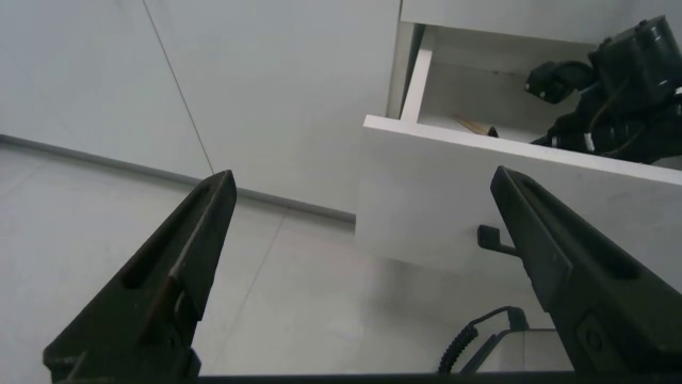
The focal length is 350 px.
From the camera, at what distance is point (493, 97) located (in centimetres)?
64.0

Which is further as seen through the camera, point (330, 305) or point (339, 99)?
point (330, 305)

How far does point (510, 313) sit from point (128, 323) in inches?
24.20

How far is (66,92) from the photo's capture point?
2.448 feet

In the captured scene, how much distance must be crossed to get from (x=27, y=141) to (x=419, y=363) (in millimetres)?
1180

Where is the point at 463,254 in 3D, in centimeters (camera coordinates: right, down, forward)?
(15.1, 7.5, 42.0)

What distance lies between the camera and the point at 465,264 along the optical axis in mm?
433

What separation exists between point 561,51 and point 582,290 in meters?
0.699

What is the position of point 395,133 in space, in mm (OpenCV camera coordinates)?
(52, -52, 315)

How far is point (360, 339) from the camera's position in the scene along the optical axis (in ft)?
2.359

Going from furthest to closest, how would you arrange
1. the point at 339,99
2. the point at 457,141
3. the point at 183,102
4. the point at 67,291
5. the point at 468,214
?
1. the point at 67,291
2. the point at 183,102
3. the point at 339,99
4. the point at 468,214
5. the point at 457,141

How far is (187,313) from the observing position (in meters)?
0.086

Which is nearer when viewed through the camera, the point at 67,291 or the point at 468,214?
the point at 468,214

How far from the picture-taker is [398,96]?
552 millimetres

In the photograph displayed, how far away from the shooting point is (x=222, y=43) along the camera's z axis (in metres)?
0.555

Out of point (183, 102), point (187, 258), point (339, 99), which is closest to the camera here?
point (187, 258)

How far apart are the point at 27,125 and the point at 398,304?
3.295 ft

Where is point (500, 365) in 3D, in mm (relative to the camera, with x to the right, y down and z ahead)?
(227, 242, 482)

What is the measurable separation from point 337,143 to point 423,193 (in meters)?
0.317

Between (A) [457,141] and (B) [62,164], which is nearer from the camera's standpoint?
(A) [457,141]

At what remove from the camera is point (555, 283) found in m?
0.091

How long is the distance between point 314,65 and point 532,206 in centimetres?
48.8

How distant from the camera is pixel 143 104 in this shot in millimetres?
709
